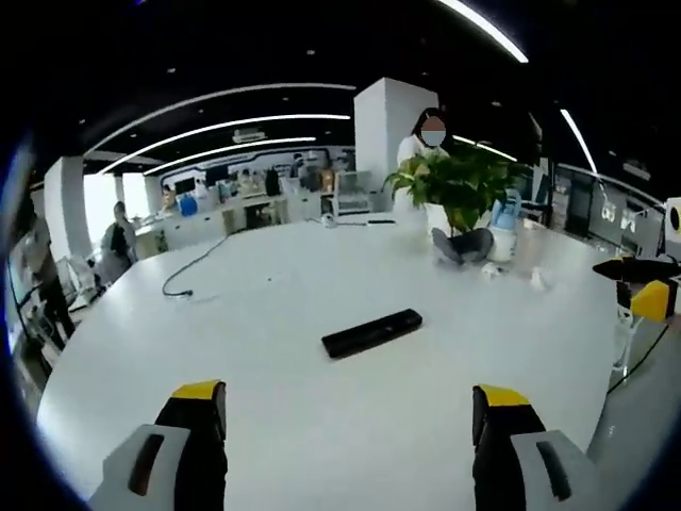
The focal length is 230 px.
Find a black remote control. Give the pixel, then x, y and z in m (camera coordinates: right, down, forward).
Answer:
(371,332), at (0.027, 0.080, 0.301)

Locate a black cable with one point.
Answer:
(187, 293)

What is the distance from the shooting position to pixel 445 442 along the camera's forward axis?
0.514ft

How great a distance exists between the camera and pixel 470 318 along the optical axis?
32.9 centimetres

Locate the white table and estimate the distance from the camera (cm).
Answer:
(266, 309), 38.1 cm

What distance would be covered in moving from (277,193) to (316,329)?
10.587 ft

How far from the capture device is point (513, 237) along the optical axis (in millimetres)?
472

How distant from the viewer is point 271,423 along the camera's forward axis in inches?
7.27

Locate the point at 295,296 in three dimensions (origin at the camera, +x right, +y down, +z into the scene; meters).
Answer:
(-0.110, 0.042, 0.420)

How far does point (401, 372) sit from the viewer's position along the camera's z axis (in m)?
0.249

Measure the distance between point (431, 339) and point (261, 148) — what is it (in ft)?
19.500

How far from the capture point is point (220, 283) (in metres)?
0.482

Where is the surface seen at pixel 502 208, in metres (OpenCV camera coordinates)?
(0.390, -0.173, 0.471)

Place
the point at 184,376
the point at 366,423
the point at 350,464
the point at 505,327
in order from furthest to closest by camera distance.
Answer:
1. the point at 505,327
2. the point at 184,376
3. the point at 366,423
4. the point at 350,464

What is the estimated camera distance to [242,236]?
0.877m

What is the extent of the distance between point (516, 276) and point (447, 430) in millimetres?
443

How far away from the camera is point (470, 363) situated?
0.245 m

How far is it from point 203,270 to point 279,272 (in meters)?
0.265

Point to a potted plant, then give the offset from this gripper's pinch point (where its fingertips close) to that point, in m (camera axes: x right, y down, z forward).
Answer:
(455, 192), offset (0.274, -0.267, 0.394)

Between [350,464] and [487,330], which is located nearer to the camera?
[350,464]

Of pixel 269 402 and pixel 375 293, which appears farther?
pixel 375 293
